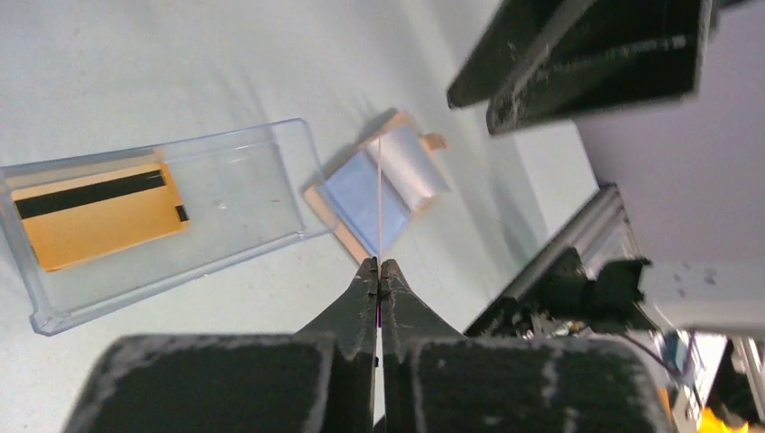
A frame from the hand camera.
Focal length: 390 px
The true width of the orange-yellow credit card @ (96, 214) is 5.7 cm.
